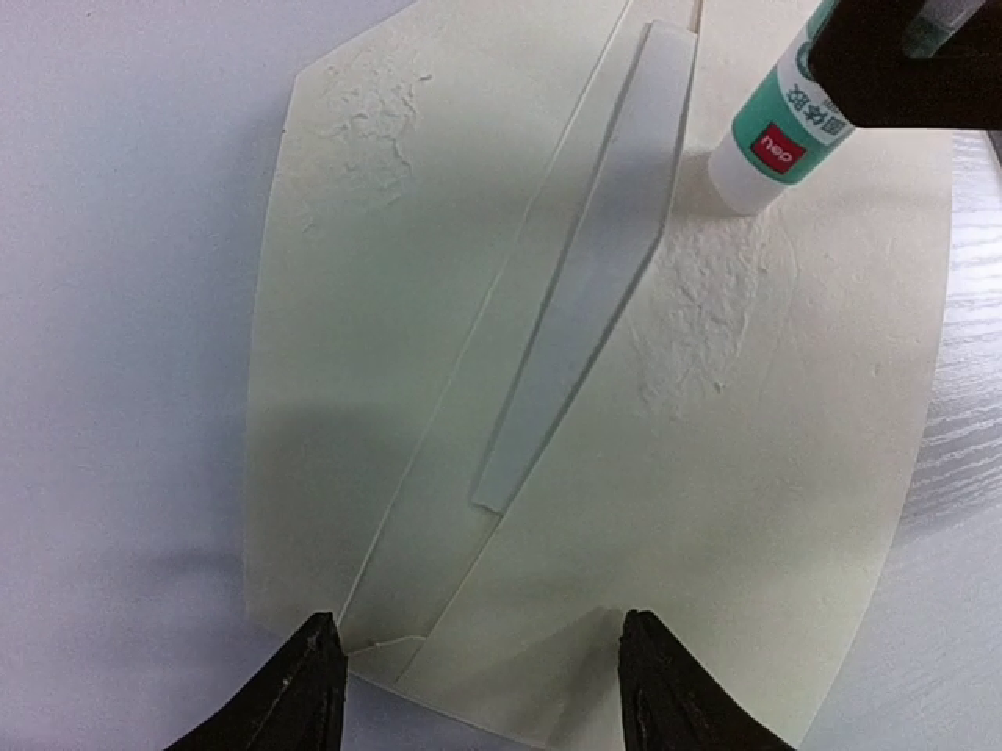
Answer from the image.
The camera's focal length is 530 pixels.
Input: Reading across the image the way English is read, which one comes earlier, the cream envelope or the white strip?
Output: the white strip
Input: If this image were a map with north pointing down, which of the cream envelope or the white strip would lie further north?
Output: the cream envelope
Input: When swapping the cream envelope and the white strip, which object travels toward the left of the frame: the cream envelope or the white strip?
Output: the cream envelope
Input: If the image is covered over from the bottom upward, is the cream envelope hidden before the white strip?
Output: yes
